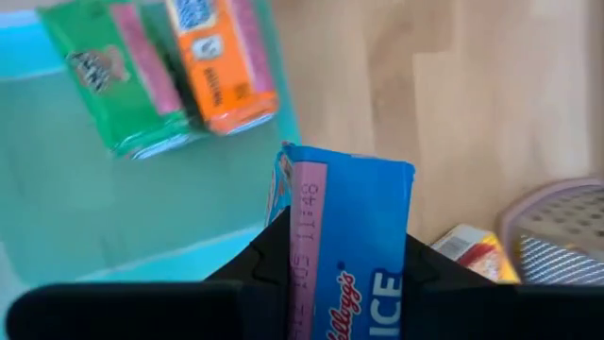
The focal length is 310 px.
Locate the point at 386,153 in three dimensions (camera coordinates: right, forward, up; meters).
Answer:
(0.083, 0.299, 0.014)

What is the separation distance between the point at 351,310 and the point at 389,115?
257mm

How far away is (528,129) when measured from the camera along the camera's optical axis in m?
0.328

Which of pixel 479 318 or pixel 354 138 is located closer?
pixel 479 318

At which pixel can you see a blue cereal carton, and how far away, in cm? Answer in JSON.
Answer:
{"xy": [351, 222], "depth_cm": 6.5}

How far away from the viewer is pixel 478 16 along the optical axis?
307mm

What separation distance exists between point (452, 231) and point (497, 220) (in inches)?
2.31

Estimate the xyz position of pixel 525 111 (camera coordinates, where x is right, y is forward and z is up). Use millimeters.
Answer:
(240, 326, 60)

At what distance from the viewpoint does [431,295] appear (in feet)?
0.181

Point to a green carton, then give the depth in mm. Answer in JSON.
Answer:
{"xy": [114, 76], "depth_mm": 136}

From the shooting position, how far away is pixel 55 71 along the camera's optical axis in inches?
9.41

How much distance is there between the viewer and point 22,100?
23.7cm

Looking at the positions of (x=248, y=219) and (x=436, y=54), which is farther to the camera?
(x=436, y=54)

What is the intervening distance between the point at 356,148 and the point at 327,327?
239 millimetres

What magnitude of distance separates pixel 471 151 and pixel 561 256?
12.7cm

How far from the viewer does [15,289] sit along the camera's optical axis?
9.36 inches

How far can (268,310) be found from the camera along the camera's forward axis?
5.0 cm

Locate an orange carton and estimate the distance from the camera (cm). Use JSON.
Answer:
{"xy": [222, 61], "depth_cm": 14.3}

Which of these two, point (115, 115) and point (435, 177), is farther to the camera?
point (435, 177)

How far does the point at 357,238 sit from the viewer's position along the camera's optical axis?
0.065 m
